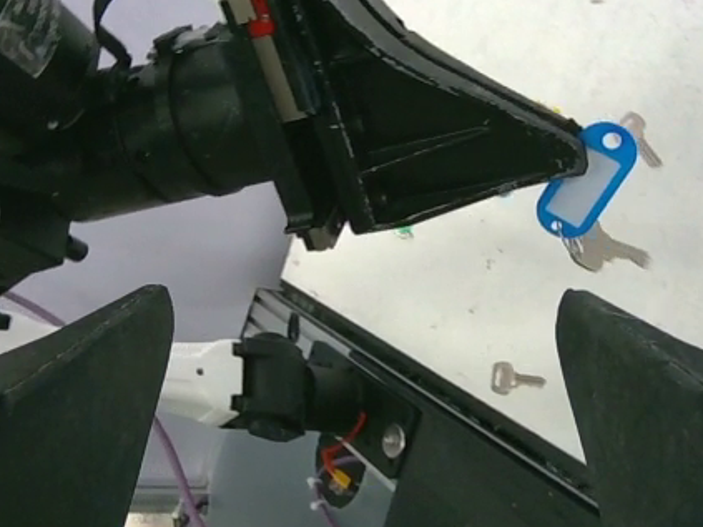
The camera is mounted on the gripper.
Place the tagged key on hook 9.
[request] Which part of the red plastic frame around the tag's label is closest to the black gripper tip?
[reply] The tag's plastic frame is not red; it is blue.
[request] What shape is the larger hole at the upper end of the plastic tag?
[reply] The larger hole in the tag is round.
[request] the depth at the small silver key at x=609, y=251? No need to be exact.
[reply] Close to 465 millimeters.
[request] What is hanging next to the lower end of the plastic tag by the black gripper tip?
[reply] A metal key is next to the lower end of the tag.
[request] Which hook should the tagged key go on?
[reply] The tagged key should go on hook 9.
[request] Tell me: the spot at x=168, y=258 or the spot at x=32, y=192, which is nearer the camera?
[reply] Closer: the spot at x=32, y=192
